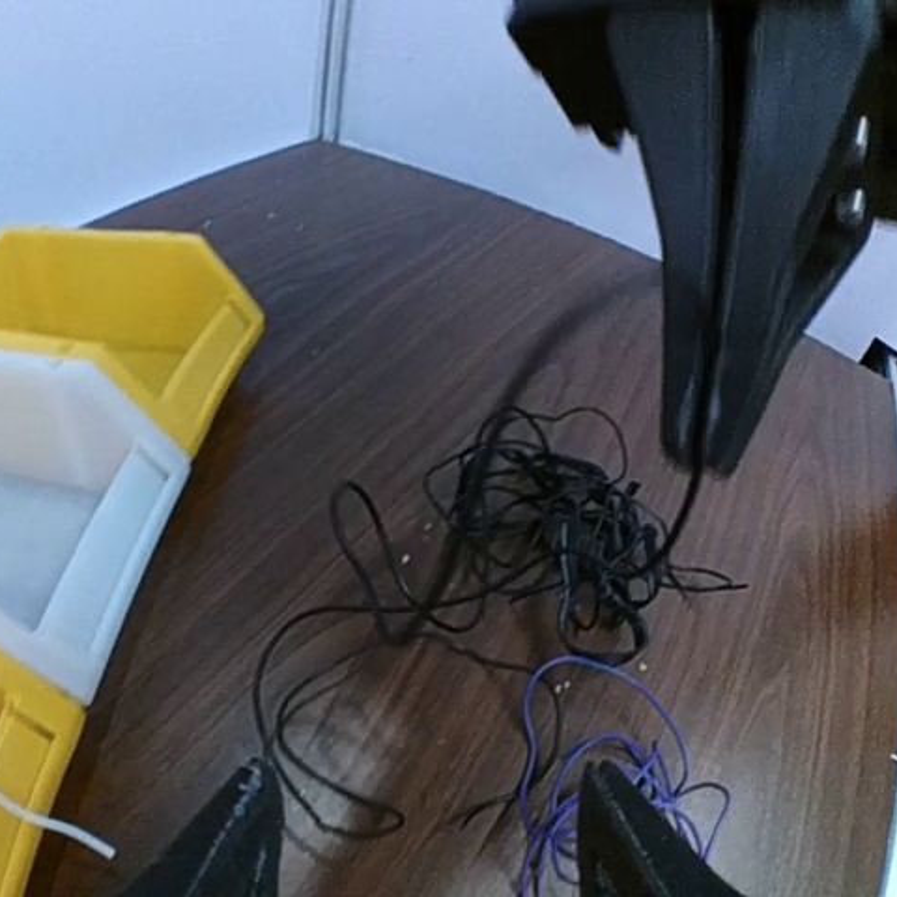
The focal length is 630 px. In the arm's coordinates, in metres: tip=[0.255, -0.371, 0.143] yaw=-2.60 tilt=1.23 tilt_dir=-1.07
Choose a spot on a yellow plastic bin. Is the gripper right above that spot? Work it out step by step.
Yellow plastic bin: at (148, 307)
Going straight down, the gripper lands at: (378, 892)
Gap right in the picture ≈ -0.156 m
Gap up in the picture ≈ 0.275 m
Picture right, in the arm's axes = (cos(yaw), sin(yaw)) = (cos(-2.60), sin(-2.60)) = (-0.857, -0.516)
Picture up, in the arm's axes = (-sin(yaw), cos(yaw)) = (0.516, -0.857)
Move = gap right × picture right + gap up × picture up = -0.156 × (-0.857, -0.516) + 0.275 × (0.516, -0.857) = (0.276, -0.155) m
Goal = tip + move = (0.255, -0.371) + (0.276, -0.155) = (0.531, -0.526) m
Length of the move = √(0.276² + (-0.155)²) = 0.317 m
Lined up (within 0.02 m)? 0.317 ≥ 0.02, so no
